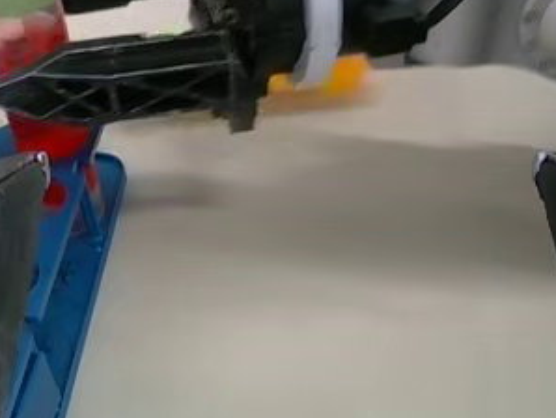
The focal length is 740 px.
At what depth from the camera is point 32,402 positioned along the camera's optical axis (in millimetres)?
209

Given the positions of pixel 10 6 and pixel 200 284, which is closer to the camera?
pixel 10 6

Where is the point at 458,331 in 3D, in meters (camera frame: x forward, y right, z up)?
(0.261, 0.061, -0.041)

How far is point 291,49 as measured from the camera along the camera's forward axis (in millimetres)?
255

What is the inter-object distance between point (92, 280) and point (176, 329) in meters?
0.037

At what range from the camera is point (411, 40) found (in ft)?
0.867

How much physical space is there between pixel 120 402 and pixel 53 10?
0.130m

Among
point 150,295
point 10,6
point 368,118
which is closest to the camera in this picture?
point 10,6

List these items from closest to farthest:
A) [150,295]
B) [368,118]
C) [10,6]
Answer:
[10,6], [150,295], [368,118]

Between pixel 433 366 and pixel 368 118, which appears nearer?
pixel 433 366

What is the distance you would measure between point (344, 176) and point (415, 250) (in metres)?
0.049

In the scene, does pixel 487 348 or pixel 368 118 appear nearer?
pixel 487 348

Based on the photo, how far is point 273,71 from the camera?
0.260 metres

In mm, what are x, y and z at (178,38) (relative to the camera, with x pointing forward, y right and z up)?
(239, -33, 57)

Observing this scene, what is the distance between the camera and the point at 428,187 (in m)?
0.309

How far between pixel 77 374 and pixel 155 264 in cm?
5.3

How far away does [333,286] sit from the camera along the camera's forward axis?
276 millimetres

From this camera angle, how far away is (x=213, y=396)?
0.246 metres

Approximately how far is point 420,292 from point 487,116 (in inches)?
4.33

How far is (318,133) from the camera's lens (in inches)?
13.32

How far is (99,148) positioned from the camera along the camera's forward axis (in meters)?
0.334

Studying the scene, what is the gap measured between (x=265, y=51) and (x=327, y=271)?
8.6 centimetres

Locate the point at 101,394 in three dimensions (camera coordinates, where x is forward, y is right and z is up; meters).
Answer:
(0.248, -0.059, -0.061)
